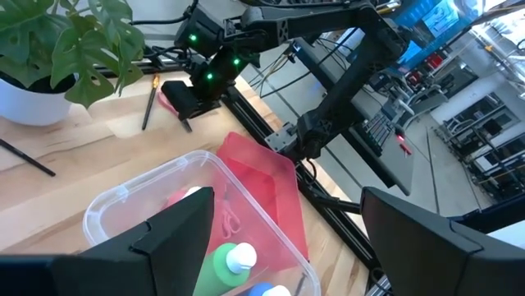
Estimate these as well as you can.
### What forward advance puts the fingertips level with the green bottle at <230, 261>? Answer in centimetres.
13.3 centimetres or so.

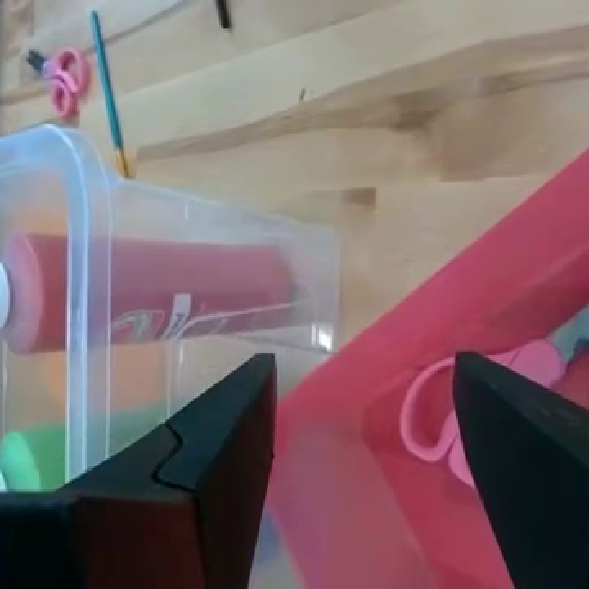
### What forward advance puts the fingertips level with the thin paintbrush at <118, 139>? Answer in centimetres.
34.3 centimetres or so.

